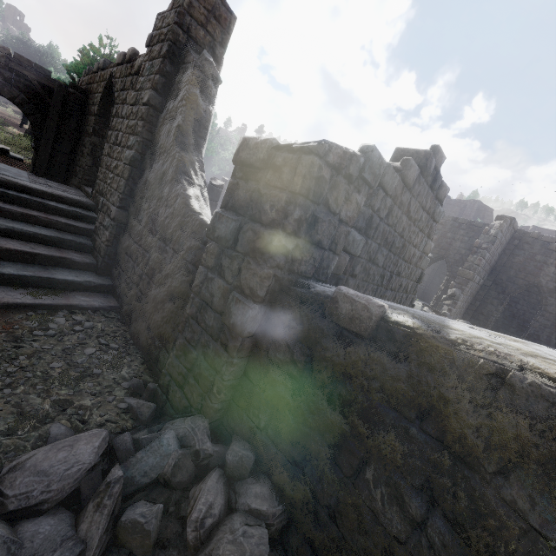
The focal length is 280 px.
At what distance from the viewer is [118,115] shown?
8859mm

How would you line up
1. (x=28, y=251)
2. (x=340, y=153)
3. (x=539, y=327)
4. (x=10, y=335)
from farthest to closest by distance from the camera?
(x=539, y=327) → (x=28, y=251) → (x=10, y=335) → (x=340, y=153)

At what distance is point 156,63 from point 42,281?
221 inches

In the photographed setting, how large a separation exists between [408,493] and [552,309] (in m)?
20.0

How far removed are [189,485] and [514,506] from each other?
121 inches

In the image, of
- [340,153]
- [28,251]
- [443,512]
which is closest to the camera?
[443,512]

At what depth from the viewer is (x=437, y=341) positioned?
2.36 metres

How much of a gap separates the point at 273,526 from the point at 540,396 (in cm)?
274

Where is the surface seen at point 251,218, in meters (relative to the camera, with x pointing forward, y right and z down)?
(3.46, -0.33, -0.74)

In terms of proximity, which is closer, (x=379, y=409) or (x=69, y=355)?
(x=379, y=409)

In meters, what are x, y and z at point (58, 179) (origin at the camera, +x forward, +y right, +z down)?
(12.12, -9.56, -4.30)

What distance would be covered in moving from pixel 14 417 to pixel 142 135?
602 centimetres

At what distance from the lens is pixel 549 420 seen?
187 centimetres

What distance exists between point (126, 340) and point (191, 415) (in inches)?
114

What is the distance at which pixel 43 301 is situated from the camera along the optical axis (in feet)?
18.7

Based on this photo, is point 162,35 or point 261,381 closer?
point 261,381

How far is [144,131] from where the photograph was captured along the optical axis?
6.62 m

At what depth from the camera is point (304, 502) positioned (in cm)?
282

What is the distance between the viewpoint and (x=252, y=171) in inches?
139

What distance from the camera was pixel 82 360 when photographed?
4777mm

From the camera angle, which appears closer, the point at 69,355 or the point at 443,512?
the point at 443,512

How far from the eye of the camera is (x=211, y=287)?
12.6ft

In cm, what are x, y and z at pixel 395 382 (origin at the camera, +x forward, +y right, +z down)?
(247, 105, 93)
